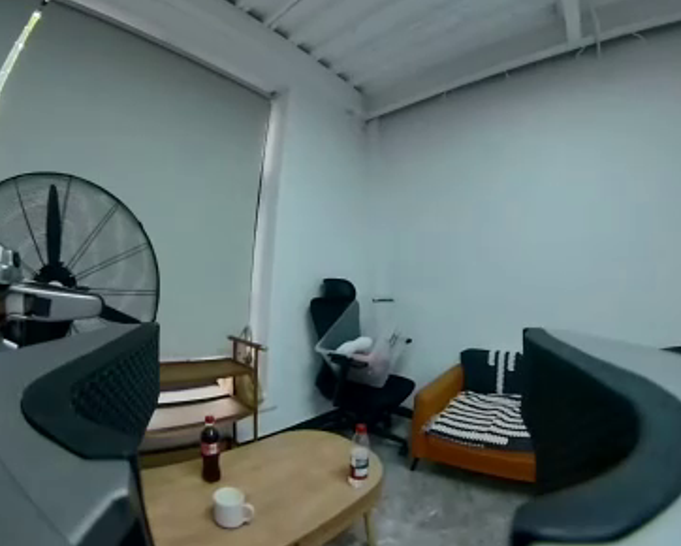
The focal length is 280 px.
For the spot at pixel x=228, y=83 versus the spot at pixel x=83, y=159, closer to the camera is the spot at pixel x=83, y=159.
From where the picture was taken, the spot at pixel x=326, y=264 is about 2.20 m away.
Judging by eye, the spot at pixel x=288, y=258 is 1.93 m from the camera.
The spot at pixel x=185, y=74 lies at roughly 1.43 m from the camera.
The spot at pixel x=533, y=83 sits 1.63 m from the camera.
